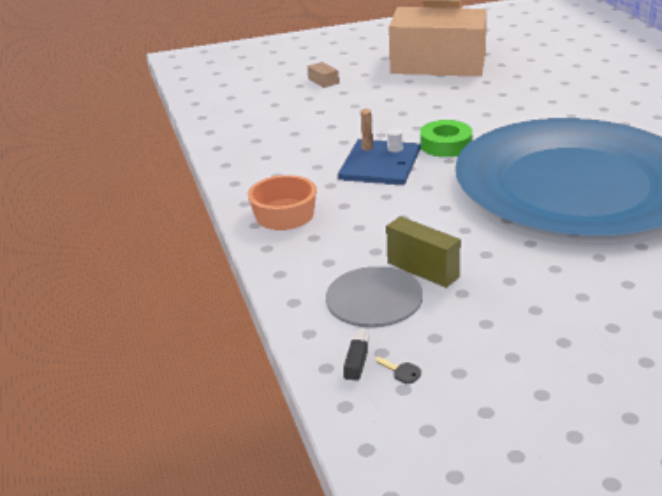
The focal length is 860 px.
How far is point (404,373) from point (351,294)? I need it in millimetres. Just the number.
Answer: 115
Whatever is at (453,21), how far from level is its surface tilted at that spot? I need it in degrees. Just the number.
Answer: 2
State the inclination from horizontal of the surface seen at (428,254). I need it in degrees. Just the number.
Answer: 89
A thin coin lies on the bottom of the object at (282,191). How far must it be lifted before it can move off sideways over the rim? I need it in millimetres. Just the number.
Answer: 24
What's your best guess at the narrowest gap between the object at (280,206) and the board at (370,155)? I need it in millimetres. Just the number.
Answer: 55
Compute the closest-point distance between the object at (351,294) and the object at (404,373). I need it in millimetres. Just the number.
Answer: 40
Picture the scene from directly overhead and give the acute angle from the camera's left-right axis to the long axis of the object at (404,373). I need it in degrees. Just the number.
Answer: 41
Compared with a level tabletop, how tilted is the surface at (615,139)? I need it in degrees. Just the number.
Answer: 12
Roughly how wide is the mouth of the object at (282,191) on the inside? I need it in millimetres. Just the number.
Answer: 61
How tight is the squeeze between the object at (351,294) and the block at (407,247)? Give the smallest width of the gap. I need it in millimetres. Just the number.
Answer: 6
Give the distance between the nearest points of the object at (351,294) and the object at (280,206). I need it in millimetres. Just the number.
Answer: 99
